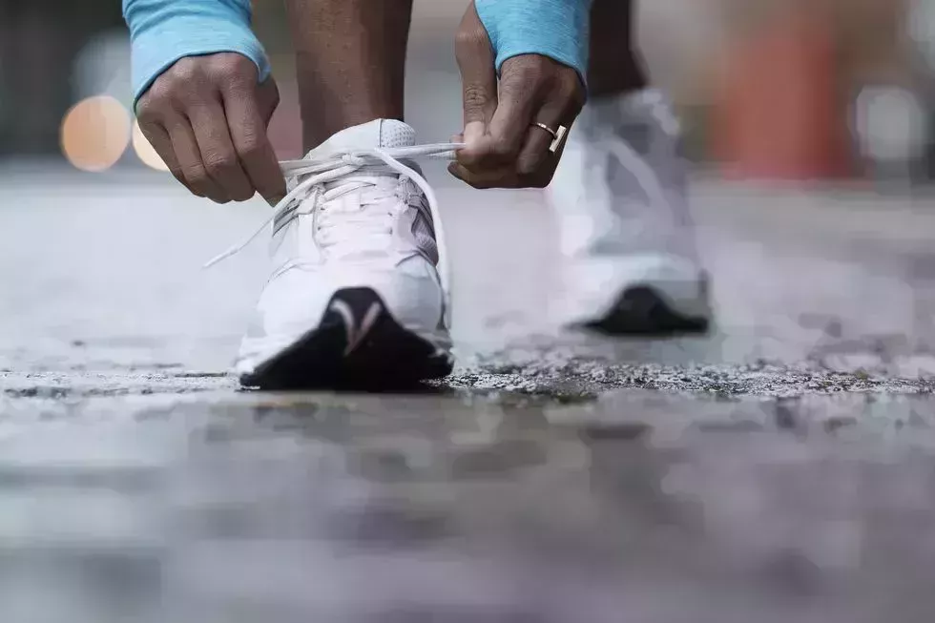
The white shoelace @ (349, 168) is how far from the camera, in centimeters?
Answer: 74.7 centimeters.
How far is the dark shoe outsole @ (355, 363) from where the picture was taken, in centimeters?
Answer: 68.9 centimeters.
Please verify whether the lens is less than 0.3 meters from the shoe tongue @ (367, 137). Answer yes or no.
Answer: No.
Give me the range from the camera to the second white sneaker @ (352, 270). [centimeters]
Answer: 69.2 centimeters.
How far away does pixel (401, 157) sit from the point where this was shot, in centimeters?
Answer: 75.1 centimeters.
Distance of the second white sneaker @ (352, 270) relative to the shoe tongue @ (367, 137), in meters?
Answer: 0.089 meters.
